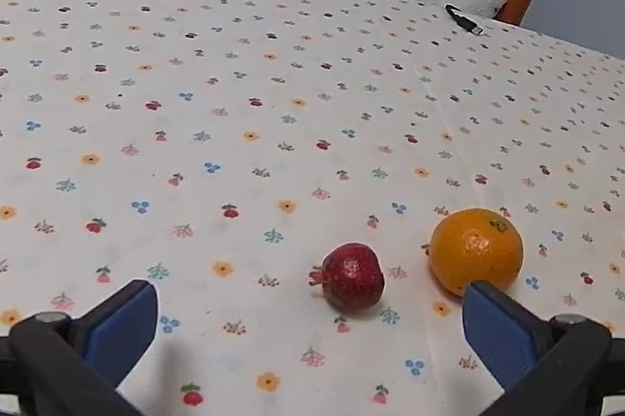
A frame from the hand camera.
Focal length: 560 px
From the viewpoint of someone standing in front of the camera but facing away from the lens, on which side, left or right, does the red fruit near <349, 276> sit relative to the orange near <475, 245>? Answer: Left
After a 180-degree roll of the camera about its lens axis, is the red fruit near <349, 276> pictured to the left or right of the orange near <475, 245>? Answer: Right
